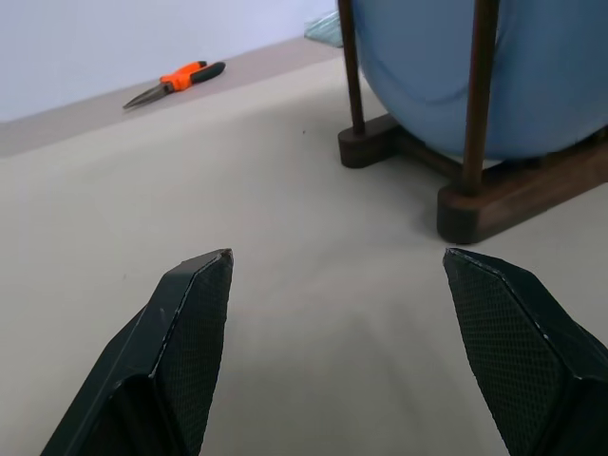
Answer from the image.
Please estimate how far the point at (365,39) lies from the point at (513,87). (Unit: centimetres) around 9.0cm
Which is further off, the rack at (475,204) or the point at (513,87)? the rack at (475,204)
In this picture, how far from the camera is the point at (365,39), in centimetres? around 19.5cm
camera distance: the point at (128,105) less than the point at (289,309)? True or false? false
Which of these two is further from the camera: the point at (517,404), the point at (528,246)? the point at (528,246)
